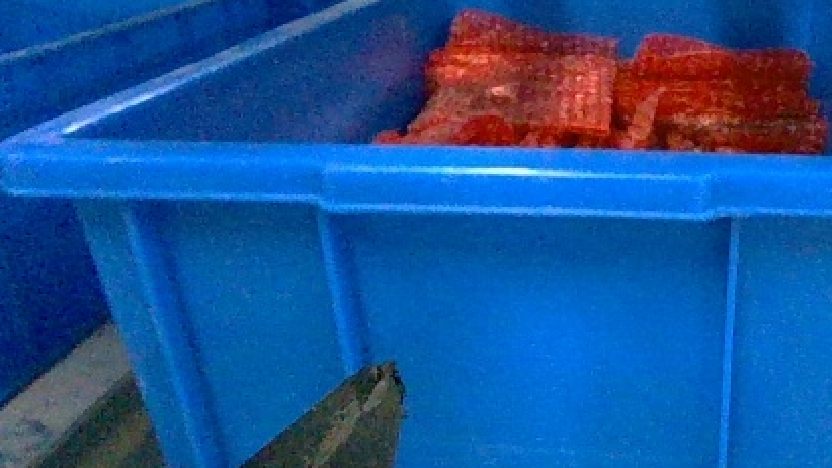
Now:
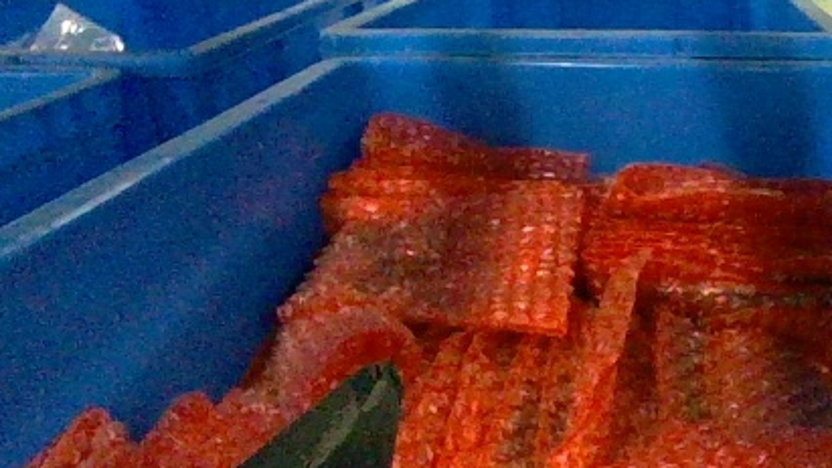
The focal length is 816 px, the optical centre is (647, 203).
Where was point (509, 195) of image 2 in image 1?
[562, 60]
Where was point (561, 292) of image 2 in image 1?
[605, 111]
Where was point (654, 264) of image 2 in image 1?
[668, 102]
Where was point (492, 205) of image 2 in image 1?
[551, 66]
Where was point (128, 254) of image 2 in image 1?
[333, 59]
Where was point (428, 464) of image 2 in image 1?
hidden
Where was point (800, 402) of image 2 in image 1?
hidden
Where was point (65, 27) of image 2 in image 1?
out of view
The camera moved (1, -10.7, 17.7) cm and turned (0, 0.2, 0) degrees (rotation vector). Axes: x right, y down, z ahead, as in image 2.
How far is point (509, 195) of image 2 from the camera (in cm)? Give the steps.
Match in image 1: (562, 60)
Lens distortion: small
With the camera's turn undone = (562, 60) rotated by (0, -0.2, 0) degrees = (559, 60)
Disparity in y = 60 − 195 = -135 px
Pixels from centre = 60 − 203 = -143 px
Depth = (focal length × move down − pixels from centre × move ahead) / disparity = (816 × (-10.7) − (-143) × 17.7) / (-135) = (-8731.2 − (-2531.1)) / (-135) = -6200.1 / (-135) = 45.9 cm
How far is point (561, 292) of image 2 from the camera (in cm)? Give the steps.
Match in image 1: (605, 111)
Lens distortion: small
With the camera's turn undone = (605, 111) rotated by (0, -0.2, 0) degrees = (602, 111)
Disparity in y = 111 − 292 = -181 px
Pixels from centre = 111 − 203 = -92 px
Depth = (focal length × move down − pixels from centre × move ahead) / disparity = (816 × (-10.7) − (-92) × 17.7) / (-181) = (-8731.2 − (-1628.4)) / (-181) = -7102.8 / (-181) = 39.2 cm
